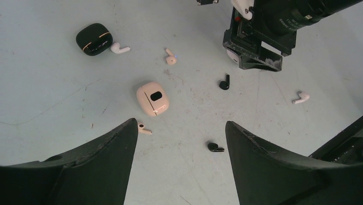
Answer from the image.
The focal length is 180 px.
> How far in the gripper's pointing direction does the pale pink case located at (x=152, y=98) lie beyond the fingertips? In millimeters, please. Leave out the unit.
110
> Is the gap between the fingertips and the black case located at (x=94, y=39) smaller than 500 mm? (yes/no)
Yes.
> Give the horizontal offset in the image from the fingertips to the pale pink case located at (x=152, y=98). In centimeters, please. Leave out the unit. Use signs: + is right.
-4.4
